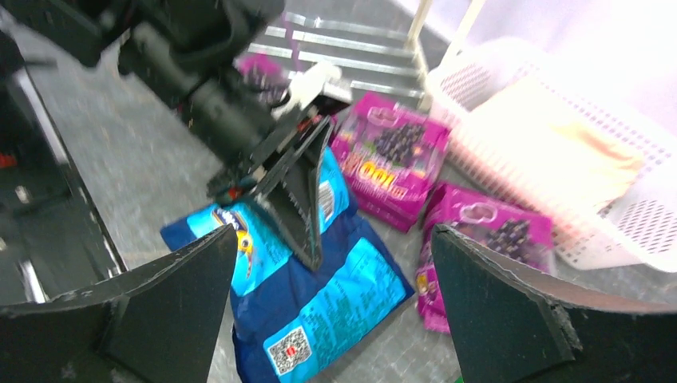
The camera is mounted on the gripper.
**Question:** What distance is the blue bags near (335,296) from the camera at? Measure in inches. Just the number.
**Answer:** 11.1

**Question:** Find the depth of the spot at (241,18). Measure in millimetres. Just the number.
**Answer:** 190

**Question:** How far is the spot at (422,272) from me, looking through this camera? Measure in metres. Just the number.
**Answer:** 0.364

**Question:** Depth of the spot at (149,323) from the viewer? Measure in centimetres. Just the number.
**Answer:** 8.0

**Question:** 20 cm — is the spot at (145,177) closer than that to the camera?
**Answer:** No.

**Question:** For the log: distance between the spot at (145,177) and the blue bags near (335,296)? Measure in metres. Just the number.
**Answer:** 0.269

